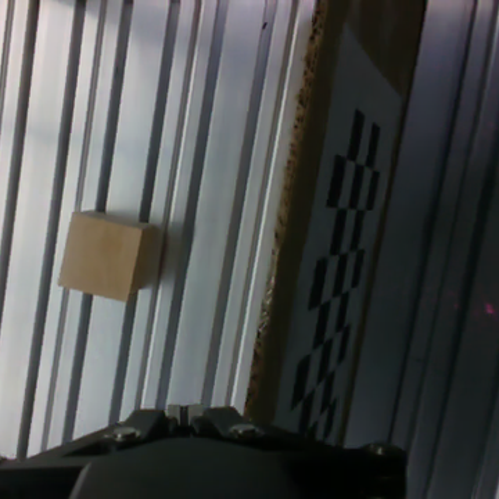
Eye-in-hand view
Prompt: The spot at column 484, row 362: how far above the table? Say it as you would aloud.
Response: Zero centimetres.

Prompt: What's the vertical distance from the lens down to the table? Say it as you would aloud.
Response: Fifty-four centimetres.

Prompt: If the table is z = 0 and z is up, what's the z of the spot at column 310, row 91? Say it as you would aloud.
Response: Twenty-six centimetres.

